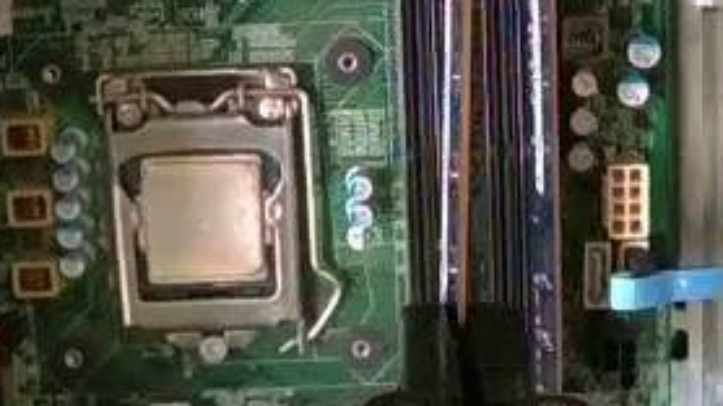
The processor socket at x=209, y=188 is roughly 5.1cm across.
The processor socket at x=209, y=188 sits 25.7cm from the camera.
